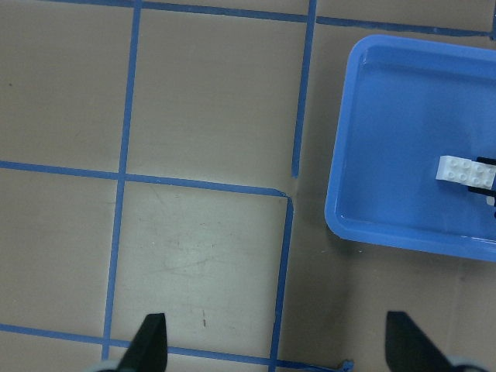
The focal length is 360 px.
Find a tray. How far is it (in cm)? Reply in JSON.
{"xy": [403, 156], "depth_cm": 49.0}
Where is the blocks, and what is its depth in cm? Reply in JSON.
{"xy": [465, 170], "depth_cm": 46.7}
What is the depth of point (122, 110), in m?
0.51
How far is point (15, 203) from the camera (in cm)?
52.2
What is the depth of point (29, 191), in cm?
52.0
